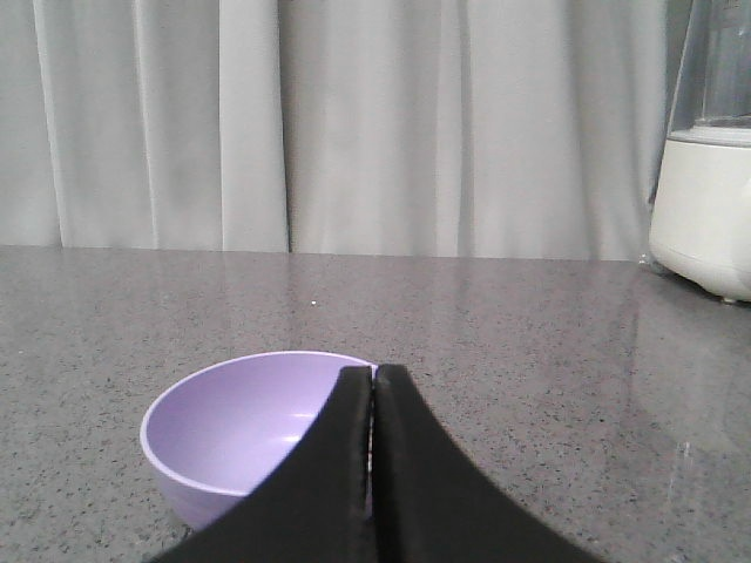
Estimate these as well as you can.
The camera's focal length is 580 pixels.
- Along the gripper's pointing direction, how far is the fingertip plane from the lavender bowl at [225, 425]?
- 17.4 cm
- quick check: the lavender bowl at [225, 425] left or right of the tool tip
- left
